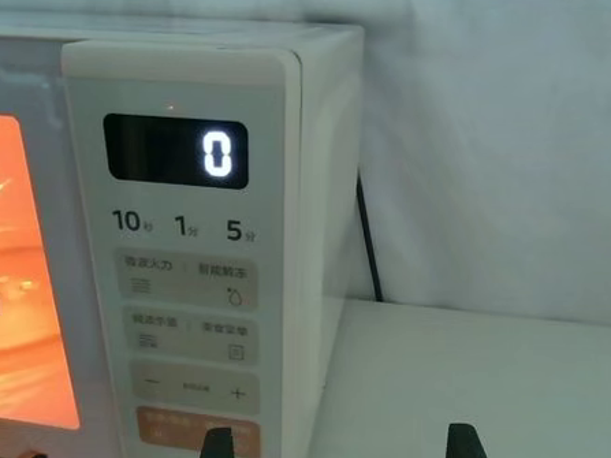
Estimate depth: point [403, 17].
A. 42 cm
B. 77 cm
A
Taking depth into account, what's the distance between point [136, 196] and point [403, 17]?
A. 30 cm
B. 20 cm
A
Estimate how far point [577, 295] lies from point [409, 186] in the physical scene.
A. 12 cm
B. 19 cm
B
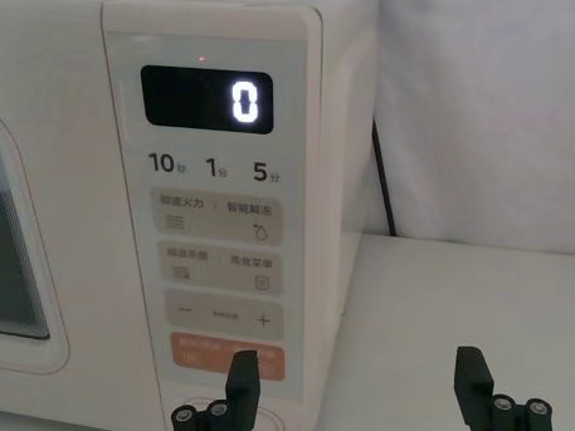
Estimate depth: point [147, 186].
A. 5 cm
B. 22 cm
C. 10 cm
B
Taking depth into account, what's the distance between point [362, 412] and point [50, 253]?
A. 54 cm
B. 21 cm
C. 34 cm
B
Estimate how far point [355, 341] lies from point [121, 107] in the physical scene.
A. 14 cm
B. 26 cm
B
